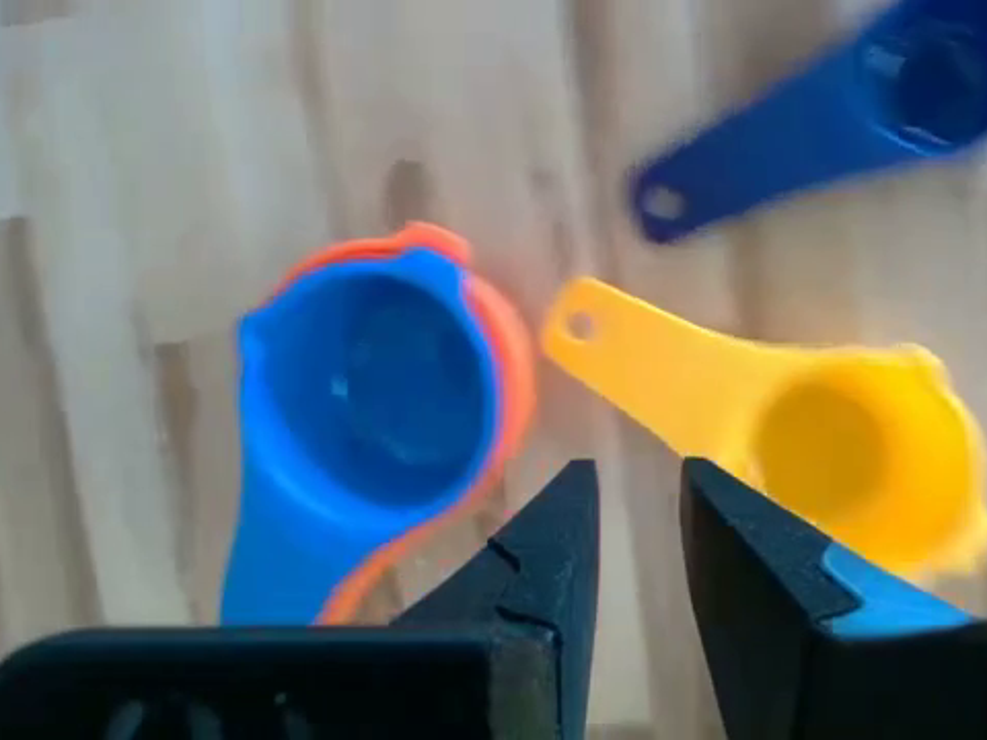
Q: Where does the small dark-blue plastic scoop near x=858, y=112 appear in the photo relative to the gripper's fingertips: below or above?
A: above
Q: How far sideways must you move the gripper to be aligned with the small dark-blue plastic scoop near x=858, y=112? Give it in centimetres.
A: 7 right
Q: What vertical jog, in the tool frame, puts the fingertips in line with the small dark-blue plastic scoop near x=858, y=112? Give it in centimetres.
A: 6 up
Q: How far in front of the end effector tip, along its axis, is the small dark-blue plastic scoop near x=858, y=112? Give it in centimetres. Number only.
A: 12
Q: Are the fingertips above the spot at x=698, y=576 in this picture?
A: yes
